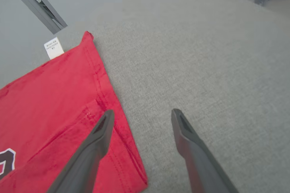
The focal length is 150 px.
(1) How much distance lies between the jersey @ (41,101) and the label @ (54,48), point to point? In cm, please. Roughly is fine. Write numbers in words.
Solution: Nine centimetres.
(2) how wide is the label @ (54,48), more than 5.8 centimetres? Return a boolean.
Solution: False
